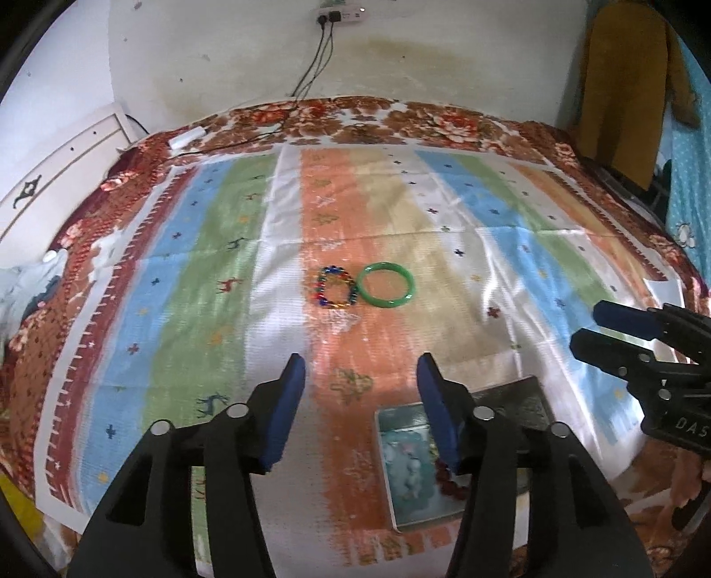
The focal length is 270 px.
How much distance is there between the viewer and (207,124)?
0.77m

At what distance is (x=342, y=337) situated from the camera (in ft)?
0.94

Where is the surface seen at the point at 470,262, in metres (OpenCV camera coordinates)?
(0.161, -0.046, 0.376)

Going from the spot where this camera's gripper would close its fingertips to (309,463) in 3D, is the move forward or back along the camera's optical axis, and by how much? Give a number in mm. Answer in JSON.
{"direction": "forward", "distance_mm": 63}

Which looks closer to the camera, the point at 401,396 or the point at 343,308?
the point at 401,396

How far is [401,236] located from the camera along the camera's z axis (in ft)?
1.34

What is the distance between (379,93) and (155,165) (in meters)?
0.84

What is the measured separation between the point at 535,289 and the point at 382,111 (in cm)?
81.8

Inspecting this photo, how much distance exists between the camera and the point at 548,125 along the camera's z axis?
852mm

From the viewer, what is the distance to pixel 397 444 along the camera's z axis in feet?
0.68

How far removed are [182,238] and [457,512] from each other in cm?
52.4

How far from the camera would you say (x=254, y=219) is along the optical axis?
0.43 meters

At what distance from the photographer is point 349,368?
26.1 cm

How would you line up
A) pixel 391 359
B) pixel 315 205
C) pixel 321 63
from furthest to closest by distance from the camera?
pixel 321 63 > pixel 315 205 > pixel 391 359

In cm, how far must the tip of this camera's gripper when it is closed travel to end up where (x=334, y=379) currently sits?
13.3

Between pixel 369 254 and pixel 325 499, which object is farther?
pixel 369 254

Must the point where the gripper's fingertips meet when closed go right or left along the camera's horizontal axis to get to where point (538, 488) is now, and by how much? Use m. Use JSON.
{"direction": "right", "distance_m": 0.050}

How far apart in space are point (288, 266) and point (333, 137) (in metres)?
0.57

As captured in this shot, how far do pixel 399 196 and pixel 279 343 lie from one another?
35.7 cm

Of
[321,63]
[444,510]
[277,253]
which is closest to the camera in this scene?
[444,510]

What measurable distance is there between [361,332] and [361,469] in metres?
0.14

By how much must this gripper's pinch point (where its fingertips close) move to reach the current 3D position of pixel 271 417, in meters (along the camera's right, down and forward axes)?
(-0.028, 0.004, -0.055)

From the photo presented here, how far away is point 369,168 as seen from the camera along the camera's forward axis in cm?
57.4

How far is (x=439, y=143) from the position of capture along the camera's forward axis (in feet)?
2.49

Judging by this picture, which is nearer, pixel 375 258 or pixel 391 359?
pixel 391 359

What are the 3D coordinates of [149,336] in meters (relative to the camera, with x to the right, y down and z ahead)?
(-0.262, 0.053, 0.262)

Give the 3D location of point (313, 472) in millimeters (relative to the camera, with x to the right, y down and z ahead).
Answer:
(-39, 147, 188)
